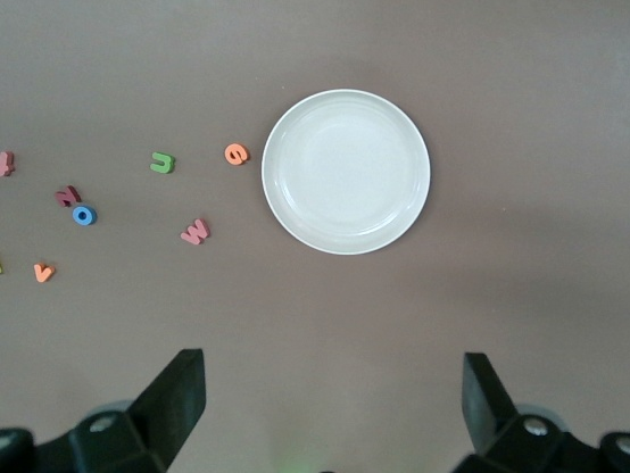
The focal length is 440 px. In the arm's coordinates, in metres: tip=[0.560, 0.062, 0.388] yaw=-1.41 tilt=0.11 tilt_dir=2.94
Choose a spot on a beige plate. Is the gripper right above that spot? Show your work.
Beige plate: pixel (347, 171)
Where the gripper would land: (367, 181)
Error right in the image ≈ -0.025 m
Error up in the image ≈ 0.013 m
Image right, in the arm's axes = (cos(yaw), sin(yaw)) = (cos(-1.41), sin(-1.41)) = (0.160, -0.987)
Image up, in the arm's axes = (-sin(yaw), cos(yaw)) = (0.987, 0.160)
Move = error right × image right + error up × image up = -0.025 × (0.160, -0.987) + 0.013 × (0.987, 0.160) = (0.009, 0.027) m
Goal = tip + move = (0.560, 0.062) + (0.009, 0.027) = (0.569, 0.089) m
Distance to move = √(0.009² + 0.027²) = 0.028 m
Lined up (within 0.02 m)? 0.028 ≥ 0.02, so no
